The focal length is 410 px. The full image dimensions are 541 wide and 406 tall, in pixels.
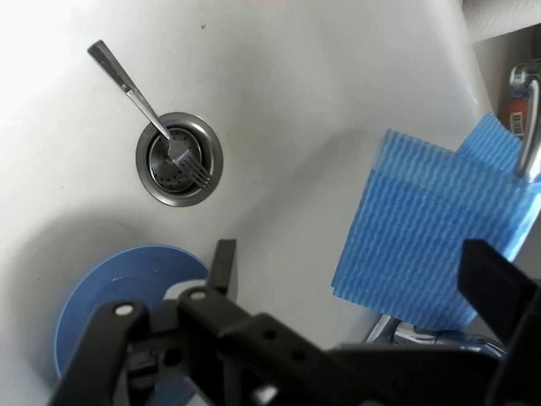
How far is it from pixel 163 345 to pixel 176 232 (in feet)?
1.31

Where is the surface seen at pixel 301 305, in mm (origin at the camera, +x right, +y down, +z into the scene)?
(37, 123, 495)

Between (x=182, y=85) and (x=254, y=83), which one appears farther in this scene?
(x=254, y=83)

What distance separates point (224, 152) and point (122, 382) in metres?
0.46

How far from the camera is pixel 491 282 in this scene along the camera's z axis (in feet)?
0.45

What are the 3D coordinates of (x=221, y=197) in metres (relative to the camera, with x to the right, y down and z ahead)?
(-0.063, -0.007, 0.535)

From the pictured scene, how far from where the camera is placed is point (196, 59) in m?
0.50

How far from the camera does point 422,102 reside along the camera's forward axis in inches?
21.74

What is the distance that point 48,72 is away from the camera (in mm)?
408

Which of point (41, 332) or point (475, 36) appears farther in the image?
point (475, 36)

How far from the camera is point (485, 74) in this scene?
0.54m

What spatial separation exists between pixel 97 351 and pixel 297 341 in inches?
1.74

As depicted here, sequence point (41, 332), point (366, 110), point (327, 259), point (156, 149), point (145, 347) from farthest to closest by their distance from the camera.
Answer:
point (366, 110) → point (327, 259) → point (156, 149) → point (41, 332) → point (145, 347)

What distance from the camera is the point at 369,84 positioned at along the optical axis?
0.58 m

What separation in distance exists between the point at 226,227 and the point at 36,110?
0.25 meters

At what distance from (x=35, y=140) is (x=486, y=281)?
0.41 m

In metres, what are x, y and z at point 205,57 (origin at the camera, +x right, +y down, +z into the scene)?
(-0.079, -0.177, 0.505)

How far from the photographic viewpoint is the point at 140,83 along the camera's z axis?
0.46 metres

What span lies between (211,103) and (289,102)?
0.12 metres

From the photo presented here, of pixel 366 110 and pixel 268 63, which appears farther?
pixel 366 110

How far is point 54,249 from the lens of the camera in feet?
1.38

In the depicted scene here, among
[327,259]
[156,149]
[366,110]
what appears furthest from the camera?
[366,110]

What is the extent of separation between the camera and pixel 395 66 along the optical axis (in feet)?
1.76
